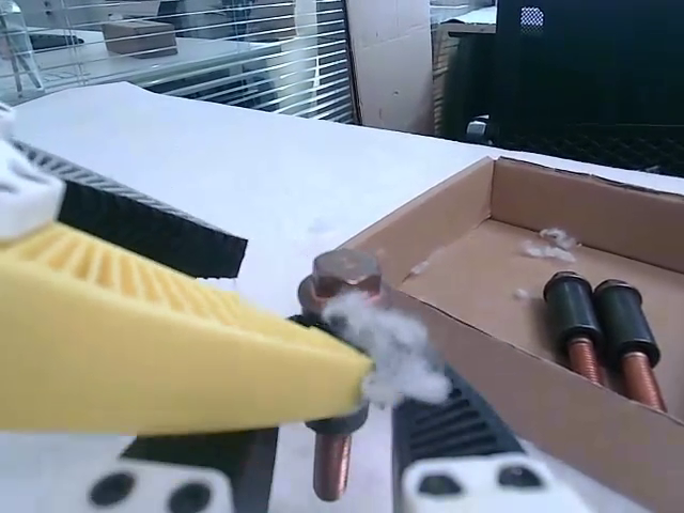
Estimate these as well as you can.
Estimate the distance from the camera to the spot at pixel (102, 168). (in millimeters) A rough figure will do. Roughly 418 millimeters
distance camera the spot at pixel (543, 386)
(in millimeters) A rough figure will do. Roughly 154 millimeters
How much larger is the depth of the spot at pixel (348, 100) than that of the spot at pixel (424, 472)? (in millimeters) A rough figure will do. Roughly 1038 millimeters
